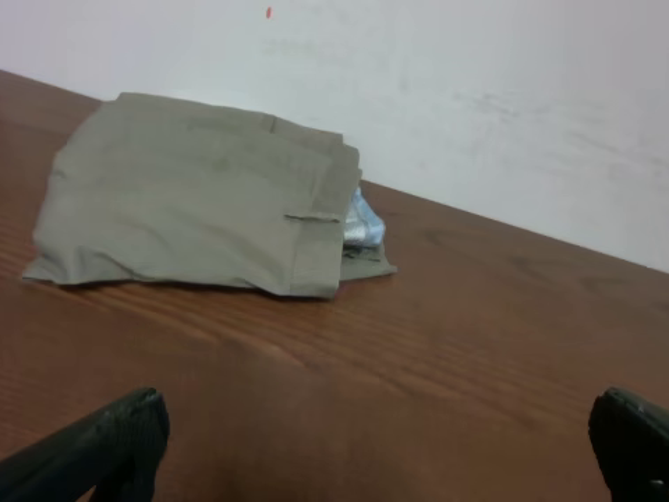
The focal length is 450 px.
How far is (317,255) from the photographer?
37.1cm

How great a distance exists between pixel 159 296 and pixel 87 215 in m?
0.080

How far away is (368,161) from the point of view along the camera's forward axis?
61.0cm

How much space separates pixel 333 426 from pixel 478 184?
417 mm

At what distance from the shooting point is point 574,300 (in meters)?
0.482

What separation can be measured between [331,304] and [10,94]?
0.502 metres

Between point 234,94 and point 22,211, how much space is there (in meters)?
0.291

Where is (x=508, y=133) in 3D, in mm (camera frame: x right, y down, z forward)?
(221, -150, 556)

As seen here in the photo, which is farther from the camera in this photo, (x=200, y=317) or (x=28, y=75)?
(x=28, y=75)

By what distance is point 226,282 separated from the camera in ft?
1.168

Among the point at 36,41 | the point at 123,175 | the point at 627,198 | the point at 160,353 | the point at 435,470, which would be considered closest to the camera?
the point at 435,470

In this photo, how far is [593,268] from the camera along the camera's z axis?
1.837 ft

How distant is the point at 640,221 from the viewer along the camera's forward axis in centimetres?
57.7

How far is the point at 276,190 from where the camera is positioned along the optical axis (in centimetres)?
41.6

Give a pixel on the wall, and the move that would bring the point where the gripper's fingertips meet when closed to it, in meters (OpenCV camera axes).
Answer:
[560, 113], offset (0.271, -0.204, 0.438)

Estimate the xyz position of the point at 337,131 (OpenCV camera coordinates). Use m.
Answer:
(0.006, -0.156, 0.597)

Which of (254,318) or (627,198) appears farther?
(627,198)

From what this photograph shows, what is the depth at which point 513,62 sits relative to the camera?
0.516 meters
